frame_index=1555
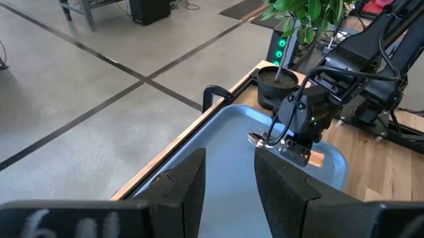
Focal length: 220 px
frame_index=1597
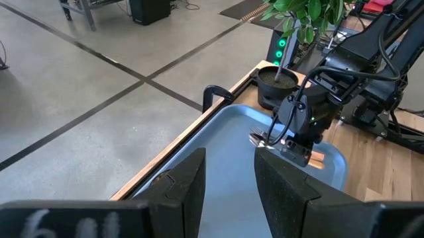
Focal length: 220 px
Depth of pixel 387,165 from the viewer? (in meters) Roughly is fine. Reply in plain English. The distance from the camera to pixel 387,165 is 0.5 meters.
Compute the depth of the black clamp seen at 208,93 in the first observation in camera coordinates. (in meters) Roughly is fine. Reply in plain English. The black clamp seen at 208,93 in the first observation has a depth from the camera of 0.7 meters.
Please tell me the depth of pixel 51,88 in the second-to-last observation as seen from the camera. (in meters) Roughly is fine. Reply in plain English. The scene depth at pixel 51,88 in the second-to-last observation is 2.0 meters.
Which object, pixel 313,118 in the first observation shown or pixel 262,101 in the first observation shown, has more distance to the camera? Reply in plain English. Out of pixel 313,118 in the first observation shown and pixel 262,101 in the first observation shown, the one further from the camera is pixel 262,101 in the first observation shown.
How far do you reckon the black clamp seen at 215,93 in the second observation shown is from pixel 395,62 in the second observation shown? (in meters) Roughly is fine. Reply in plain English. As the crow flies, the black clamp seen at 215,93 in the second observation shown to pixel 395,62 in the second observation shown is 0.5 meters.
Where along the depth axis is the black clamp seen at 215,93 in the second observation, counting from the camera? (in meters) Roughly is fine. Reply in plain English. Measured from the camera, the black clamp seen at 215,93 in the second observation is 0.7 meters away.
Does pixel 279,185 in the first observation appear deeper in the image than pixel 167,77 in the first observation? nope
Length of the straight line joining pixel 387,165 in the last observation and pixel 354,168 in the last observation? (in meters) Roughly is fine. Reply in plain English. The direct distance between pixel 387,165 in the last observation and pixel 354,168 in the last observation works out to 0.1 meters.
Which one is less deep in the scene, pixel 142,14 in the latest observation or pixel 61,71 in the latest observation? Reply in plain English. Of pixel 61,71 in the latest observation and pixel 142,14 in the latest observation, the one nearer the lens is pixel 61,71 in the latest observation.
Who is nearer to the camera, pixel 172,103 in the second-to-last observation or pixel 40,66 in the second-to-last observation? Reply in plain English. Between pixel 172,103 in the second-to-last observation and pixel 40,66 in the second-to-last observation, the one more in the foreground is pixel 172,103 in the second-to-last observation.
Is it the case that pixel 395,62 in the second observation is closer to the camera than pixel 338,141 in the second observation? yep
